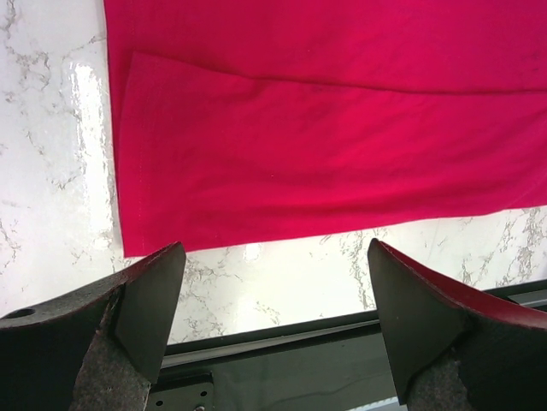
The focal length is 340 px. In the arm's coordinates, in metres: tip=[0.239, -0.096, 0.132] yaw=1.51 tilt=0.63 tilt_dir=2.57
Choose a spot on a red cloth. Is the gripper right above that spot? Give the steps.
Red cloth: at (274, 120)
Going straight down, the gripper lands at: (223, 181)
Gap right in the picture ~ 0.040 m
Gap up in the picture ~ 0.045 m
Picture right, in the arm's axes = (cos(yaw), sin(yaw)) = (cos(1.51), sin(1.51)) = (0.061, 0.998)
Picture up, in the arm's axes = (-sin(yaw), cos(yaw)) = (-0.998, 0.061)
Move = gap right * picture right + gap up * picture up = 0.040 * (0.061, 0.998) + 0.045 * (-0.998, 0.061) = (-0.042, 0.043) m
Goal = tip + move = (0.239, -0.096) + (-0.042, 0.043) = (0.197, -0.053) m
Distance to move = sqrt((-0.042)**2 + 0.043**2) = 0.060 m
Lined up (within 0.02 m)? 0.060 >= 0.02, so no
